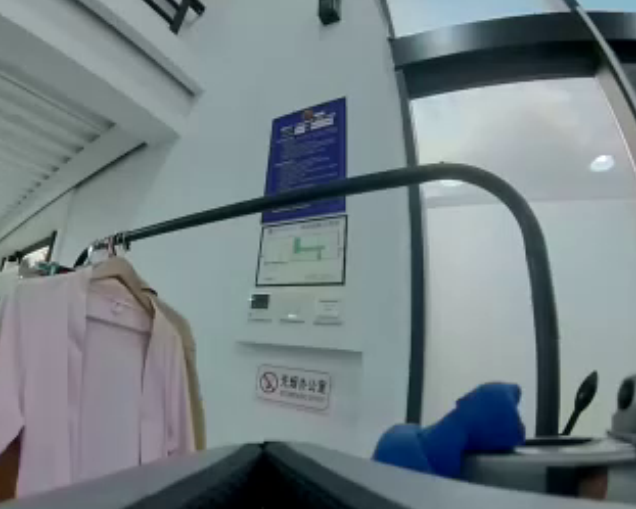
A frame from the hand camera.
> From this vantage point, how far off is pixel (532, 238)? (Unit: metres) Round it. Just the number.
0.31
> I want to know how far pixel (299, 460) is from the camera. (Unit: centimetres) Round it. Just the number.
8
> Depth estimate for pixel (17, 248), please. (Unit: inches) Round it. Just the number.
101
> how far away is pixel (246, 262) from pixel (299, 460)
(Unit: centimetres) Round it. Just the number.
96
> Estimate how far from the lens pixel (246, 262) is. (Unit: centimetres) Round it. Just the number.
101
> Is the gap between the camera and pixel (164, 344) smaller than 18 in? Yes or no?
no
